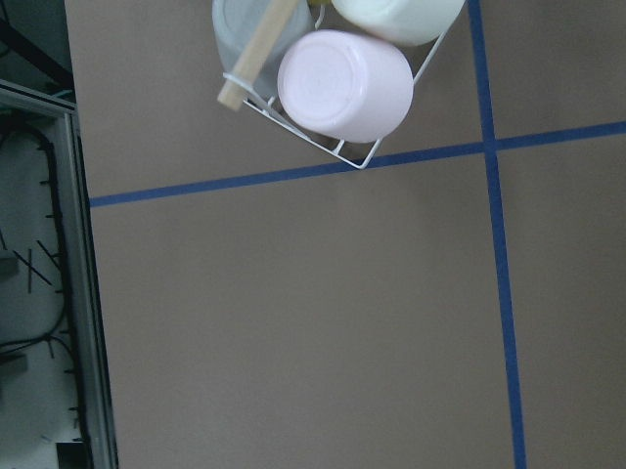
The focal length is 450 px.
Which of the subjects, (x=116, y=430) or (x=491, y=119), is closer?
(x=491, y=119)

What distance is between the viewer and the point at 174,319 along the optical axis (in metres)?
0.458

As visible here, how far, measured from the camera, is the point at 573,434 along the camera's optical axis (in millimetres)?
391

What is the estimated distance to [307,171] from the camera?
1.393 feet

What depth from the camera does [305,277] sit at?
1.411 feet

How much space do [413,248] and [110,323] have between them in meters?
0.318

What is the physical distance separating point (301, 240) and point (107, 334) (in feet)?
0.757

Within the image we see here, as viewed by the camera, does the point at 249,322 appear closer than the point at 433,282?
No

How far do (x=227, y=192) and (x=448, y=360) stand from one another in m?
0.258

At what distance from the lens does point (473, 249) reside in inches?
15.73

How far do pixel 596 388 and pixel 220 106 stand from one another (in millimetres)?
420

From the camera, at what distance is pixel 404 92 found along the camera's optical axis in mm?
301

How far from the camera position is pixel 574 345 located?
1.272 ft

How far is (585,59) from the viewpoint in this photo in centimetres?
37.4

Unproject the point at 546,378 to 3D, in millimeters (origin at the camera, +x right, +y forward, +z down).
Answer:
(202, 394, 123)

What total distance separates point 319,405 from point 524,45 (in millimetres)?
370

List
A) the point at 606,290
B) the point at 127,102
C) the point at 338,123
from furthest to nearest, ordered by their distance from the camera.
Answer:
the point at 127,102 → the point at 606,290 → the point at 338,123

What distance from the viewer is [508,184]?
0.391 meters

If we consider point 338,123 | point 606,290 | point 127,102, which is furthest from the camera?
point 127,102

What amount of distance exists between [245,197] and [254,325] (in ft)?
0.409

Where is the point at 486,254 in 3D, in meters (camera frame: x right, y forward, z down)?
(0.151, 0.398, 0.015)

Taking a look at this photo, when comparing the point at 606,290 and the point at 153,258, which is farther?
the point at 153,258

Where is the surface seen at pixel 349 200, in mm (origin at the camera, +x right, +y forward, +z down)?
(33, 418, -34)
